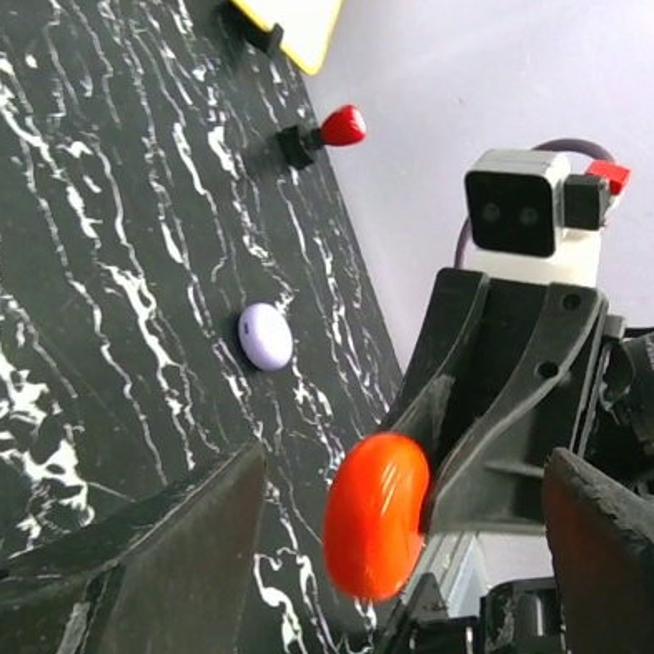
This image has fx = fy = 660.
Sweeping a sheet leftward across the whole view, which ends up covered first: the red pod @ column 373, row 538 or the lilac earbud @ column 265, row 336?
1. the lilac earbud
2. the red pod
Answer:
2
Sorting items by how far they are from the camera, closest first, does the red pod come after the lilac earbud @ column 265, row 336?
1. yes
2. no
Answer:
2
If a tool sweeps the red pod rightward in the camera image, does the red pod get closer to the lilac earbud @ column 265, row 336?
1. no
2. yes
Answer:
1
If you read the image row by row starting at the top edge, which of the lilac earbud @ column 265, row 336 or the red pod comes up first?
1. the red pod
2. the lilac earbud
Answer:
2
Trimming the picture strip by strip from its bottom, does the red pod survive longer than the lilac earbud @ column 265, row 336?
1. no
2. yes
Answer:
1
